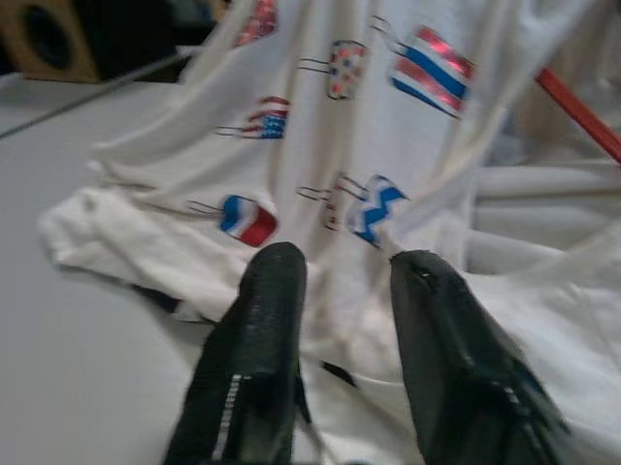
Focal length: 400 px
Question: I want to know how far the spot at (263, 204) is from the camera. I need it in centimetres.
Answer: 26.8 cm.

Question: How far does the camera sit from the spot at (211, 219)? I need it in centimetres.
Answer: 28.8 cm.

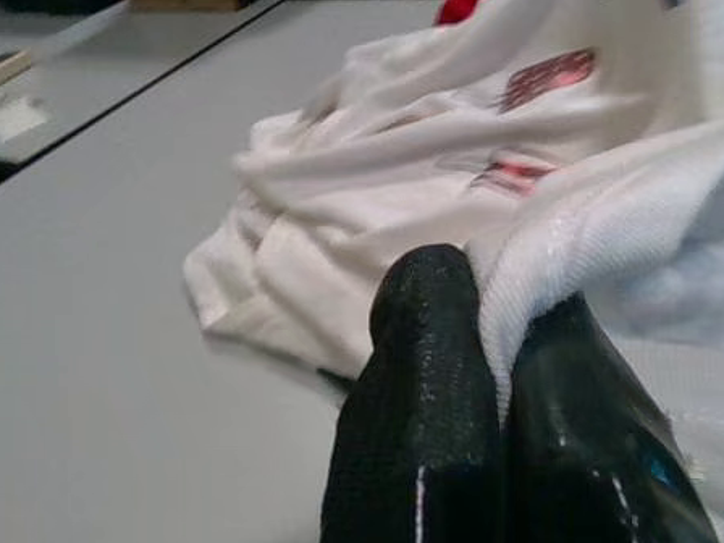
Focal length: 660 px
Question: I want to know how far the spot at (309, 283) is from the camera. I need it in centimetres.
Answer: 34.0 cm.

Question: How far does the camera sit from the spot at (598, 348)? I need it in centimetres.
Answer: 6.5 cm.

